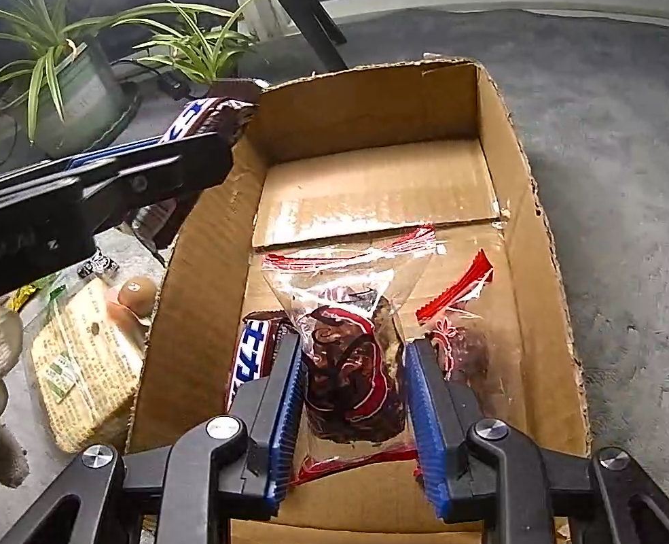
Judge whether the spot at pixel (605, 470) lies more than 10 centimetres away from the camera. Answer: No
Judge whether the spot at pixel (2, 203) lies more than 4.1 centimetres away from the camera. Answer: Yes
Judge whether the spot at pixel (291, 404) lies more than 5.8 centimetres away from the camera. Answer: Yes
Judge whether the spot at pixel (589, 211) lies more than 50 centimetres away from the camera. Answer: No
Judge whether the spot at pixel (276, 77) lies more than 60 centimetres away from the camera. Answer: No
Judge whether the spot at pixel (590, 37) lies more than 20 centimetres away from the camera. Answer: Yes
